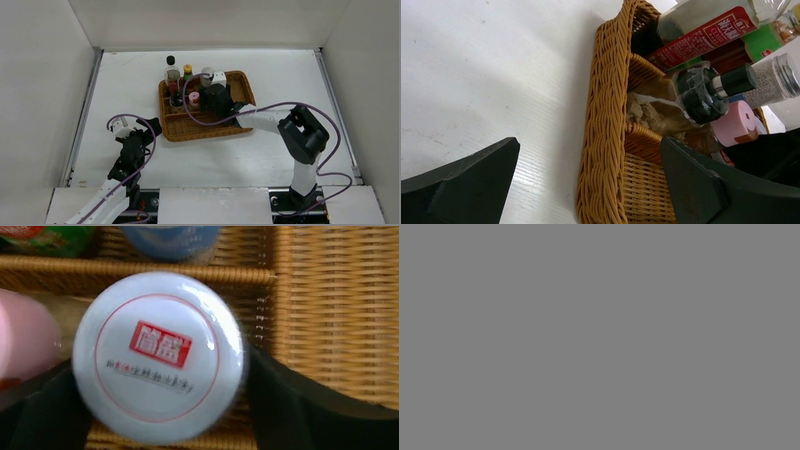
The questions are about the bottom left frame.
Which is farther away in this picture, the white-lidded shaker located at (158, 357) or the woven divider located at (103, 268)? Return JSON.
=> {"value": "woven divider"}
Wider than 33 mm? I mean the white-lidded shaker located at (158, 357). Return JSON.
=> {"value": true}
